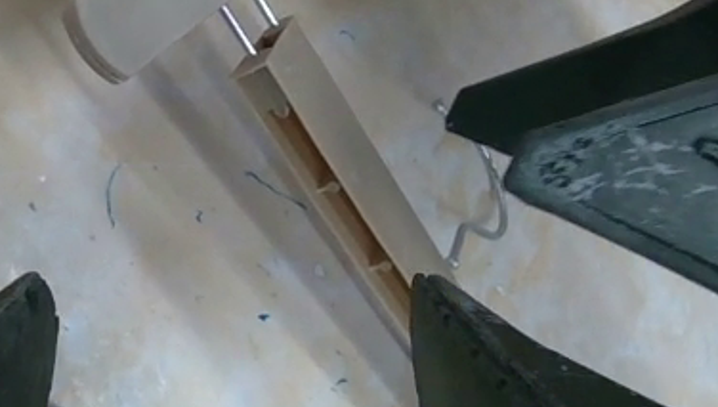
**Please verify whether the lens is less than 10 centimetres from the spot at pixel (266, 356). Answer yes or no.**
no

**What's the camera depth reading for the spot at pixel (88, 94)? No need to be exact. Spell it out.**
twenty-two centimetres

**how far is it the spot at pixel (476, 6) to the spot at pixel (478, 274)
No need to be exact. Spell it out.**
eleven centimetres

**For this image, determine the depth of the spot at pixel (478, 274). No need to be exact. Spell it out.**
thirty-one centimetres

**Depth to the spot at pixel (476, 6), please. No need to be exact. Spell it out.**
thirty-three centimetres

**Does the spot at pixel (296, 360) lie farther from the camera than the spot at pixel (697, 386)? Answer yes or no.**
no

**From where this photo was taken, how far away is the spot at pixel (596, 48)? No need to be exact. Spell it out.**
twenty-four centimetres

